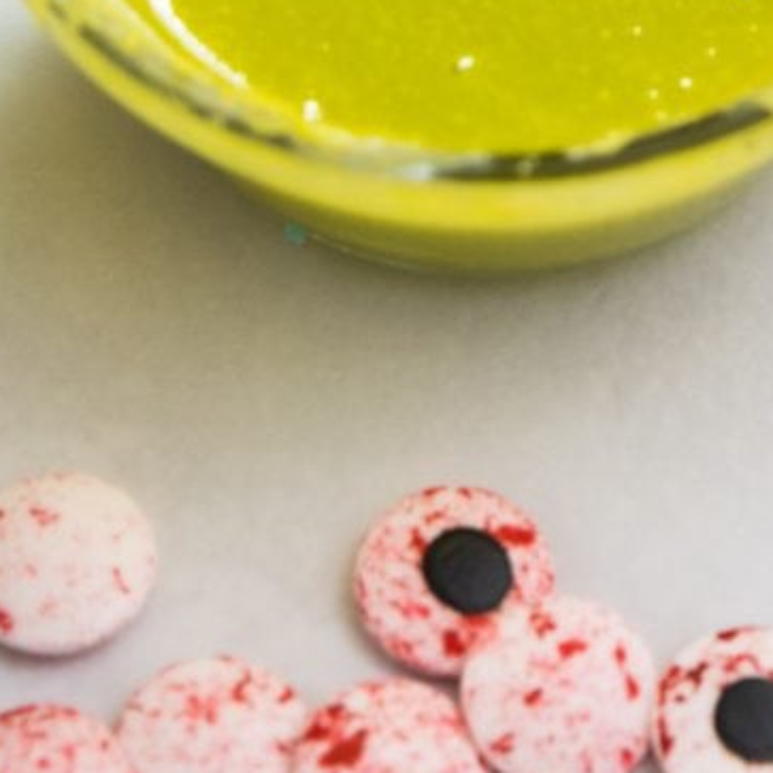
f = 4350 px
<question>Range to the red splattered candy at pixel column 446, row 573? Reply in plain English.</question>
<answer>Relative to the camera, the red splattered candy at pixel column 446, row 573 sits at a depth of 15.6 inches.</answer>
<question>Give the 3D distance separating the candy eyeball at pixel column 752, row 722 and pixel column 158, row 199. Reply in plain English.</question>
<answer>Taking depth into account, the candy eyeball at pixel column 752, row 722 and pixel column 158, row 199 are 3.0 inches apart.</answer>
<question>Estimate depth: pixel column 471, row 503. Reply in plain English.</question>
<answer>Along the camera's viewing axis, pixel column 471, row 503 is 15.8 inches out.</answer>
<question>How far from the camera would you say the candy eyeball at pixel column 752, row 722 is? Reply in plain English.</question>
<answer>The z-distance from the camera to the candy eyeball at pixel column 752, row 722 is 15.4 inches.</answer>
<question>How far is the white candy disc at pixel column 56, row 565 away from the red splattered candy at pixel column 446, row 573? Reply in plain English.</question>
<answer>The white candy disc at pixel column 56, row 565 and the red splattered candy at pixel column 446, row 573 sit about 1.4 inches from each other.</answer>
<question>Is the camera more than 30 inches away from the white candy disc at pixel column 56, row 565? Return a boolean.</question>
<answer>False</answer>
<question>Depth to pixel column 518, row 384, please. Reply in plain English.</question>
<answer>The distance from the camera to pixel column 518, row 384 is 16.2 inches.</answer>
